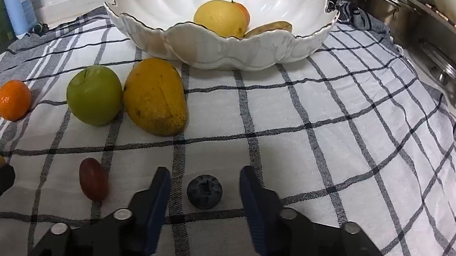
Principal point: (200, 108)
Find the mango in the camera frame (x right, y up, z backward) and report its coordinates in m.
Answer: (-0.035, 0.012, -0.155)
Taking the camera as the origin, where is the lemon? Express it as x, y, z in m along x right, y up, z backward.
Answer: (0.016, 0.096, -0.206)
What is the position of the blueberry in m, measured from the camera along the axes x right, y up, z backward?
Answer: (0.000, -0.044, -0.122)
